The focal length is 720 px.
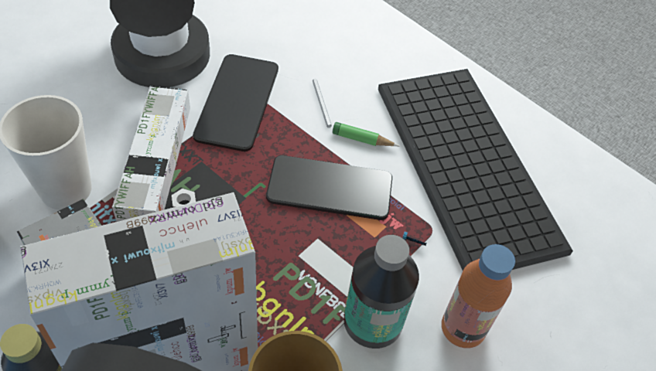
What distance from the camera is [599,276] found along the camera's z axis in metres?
0.810

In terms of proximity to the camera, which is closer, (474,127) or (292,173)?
(292,173)

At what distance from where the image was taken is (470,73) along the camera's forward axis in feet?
3.194

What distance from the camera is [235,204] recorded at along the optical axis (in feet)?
1.797

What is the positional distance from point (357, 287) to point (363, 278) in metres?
0.012

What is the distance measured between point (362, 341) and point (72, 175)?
356 millimetres

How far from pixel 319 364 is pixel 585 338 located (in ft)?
0.995

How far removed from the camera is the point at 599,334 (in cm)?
76.7

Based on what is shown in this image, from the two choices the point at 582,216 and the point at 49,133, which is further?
the point at 582,216

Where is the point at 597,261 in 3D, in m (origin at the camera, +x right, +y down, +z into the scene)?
(0.310, 0.088, 0.822)

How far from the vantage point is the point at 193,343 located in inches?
23.86

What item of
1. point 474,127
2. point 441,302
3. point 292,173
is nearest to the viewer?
point 441,302

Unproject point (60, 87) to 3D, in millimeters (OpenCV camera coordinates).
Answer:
(-345, -126, 924)

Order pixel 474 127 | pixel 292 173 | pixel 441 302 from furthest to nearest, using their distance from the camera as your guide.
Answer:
pixel 474 127, pixel 292 173, pixel 441 302

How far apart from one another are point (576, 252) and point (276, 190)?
355 mm

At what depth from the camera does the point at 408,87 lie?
0.943m

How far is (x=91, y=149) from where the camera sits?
0.868 meters

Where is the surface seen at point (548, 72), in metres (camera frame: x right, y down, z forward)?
(0.668, -0.343, 2.164)

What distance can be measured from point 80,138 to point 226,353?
0.280 meters

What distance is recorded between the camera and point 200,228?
0.533m

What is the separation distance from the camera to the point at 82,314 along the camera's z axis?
0.506 metres

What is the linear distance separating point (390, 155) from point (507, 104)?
0.190m

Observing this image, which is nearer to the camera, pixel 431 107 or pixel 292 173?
pixel 292 173
